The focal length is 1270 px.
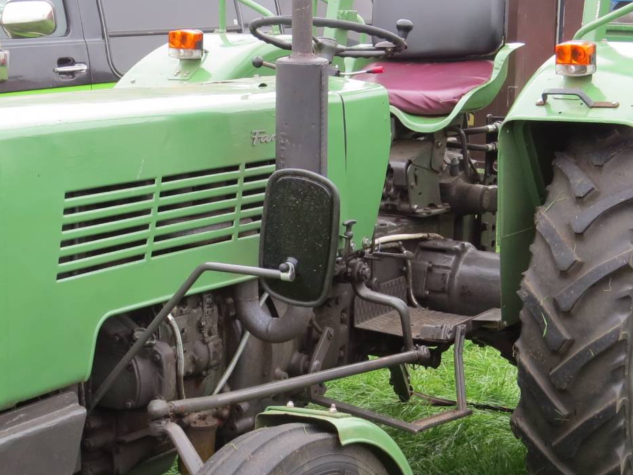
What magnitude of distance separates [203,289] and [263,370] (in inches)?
16.0

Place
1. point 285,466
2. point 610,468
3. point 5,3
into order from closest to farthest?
point 285,466 → point 610,468 → point 5,3

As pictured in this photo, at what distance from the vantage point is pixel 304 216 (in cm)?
261

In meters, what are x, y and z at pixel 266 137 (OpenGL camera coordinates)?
(-0.12, 0.24, -3.05)

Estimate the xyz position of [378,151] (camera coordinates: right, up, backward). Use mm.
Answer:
(165, 230, -3423)

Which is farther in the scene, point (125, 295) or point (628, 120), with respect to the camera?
point (628, 120)

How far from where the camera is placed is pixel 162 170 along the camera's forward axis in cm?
274

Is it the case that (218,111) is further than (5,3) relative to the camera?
No

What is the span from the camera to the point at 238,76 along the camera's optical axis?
413 centimetres

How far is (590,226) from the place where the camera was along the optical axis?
3407 millimetres

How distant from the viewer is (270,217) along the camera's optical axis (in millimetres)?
2640

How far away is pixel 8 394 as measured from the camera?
2.39m

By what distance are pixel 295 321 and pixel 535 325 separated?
782 millimetres

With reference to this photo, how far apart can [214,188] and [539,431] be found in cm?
116

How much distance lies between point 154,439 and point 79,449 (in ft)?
1.23

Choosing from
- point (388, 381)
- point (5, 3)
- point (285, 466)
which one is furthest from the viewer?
point (5, 3)

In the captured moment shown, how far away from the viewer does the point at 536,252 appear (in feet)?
11.3

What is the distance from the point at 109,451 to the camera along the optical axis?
2.89 metres

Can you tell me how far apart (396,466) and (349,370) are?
0.52 m

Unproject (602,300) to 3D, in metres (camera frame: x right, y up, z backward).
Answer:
(0.74, -0.16, -3.35)

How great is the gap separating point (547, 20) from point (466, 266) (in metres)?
8.33

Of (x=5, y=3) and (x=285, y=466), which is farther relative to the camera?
(x=5, y=3)

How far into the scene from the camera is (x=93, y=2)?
6.99 metres
